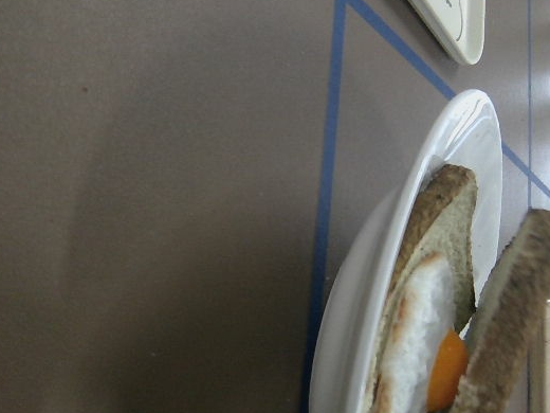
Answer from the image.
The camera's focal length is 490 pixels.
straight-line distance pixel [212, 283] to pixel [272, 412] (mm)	76
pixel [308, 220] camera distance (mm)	241
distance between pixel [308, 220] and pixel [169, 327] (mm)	91
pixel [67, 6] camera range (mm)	149
